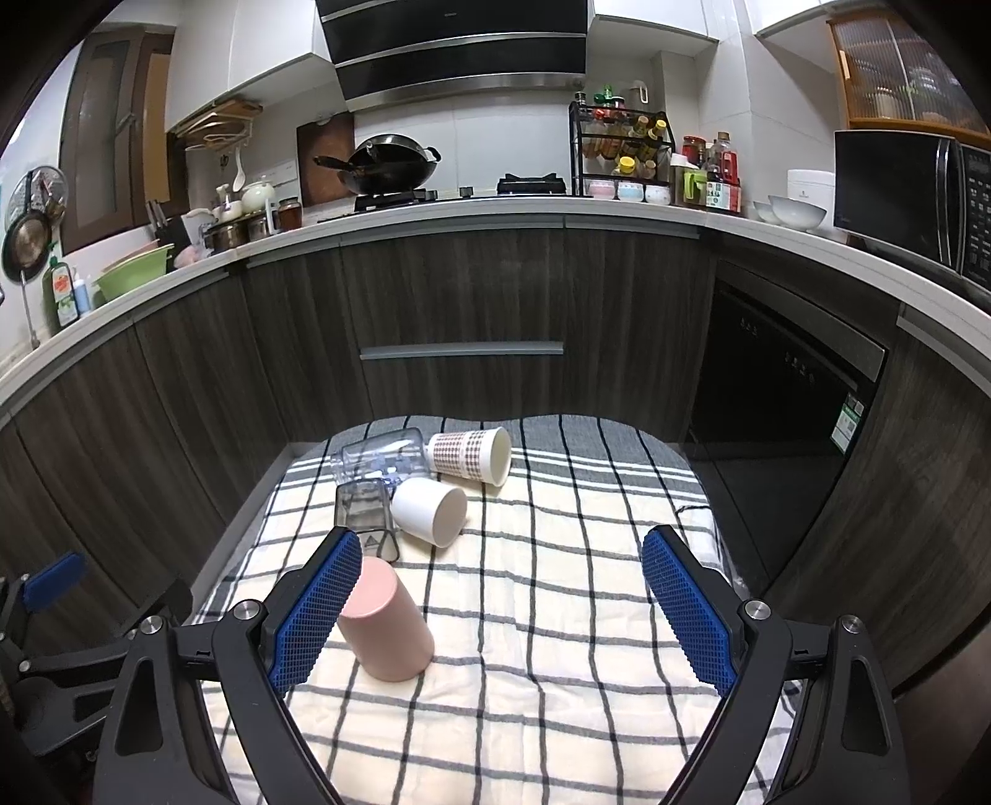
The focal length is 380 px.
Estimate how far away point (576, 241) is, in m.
0.87
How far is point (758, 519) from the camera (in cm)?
68.1
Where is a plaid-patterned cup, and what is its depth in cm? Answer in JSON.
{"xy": [472, 454], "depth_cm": 46.3}
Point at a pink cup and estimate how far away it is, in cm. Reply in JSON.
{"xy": [383, 627], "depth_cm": 24.0}
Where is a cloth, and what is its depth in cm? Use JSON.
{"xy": [558, 688], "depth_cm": 26.6}
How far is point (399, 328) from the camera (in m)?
1.03
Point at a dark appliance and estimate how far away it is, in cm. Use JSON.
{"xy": [790, 378], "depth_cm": 56.7}
